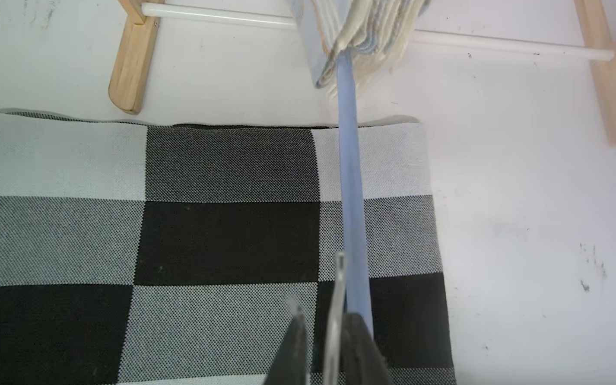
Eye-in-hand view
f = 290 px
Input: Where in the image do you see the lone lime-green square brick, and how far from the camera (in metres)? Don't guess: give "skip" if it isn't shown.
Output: skip
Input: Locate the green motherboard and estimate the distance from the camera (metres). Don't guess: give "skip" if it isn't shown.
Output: skip
